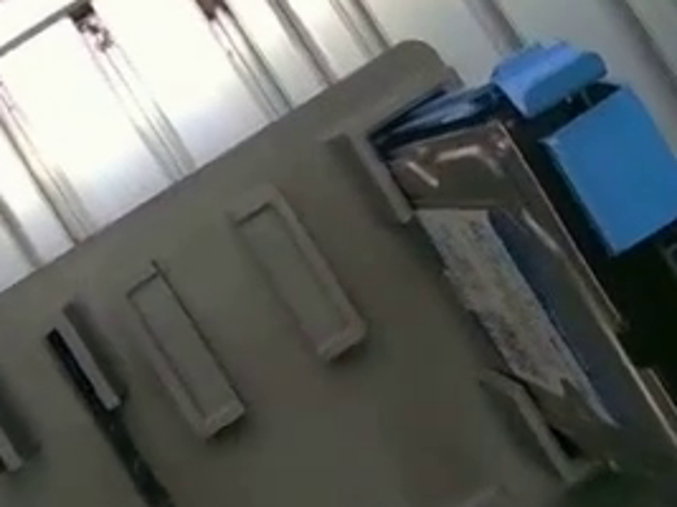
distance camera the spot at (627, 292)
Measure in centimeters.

Approx. 20.1 cm

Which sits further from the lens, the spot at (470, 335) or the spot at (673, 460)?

The spot at (470, 335)

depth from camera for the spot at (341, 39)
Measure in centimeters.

Approx. 34.7 cm

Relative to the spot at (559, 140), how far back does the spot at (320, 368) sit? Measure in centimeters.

Approx. 14.7 cm

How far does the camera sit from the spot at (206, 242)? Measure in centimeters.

Approx. 33.5 cm

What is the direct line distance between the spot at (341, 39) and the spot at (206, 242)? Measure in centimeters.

Approx. 8.4 cm

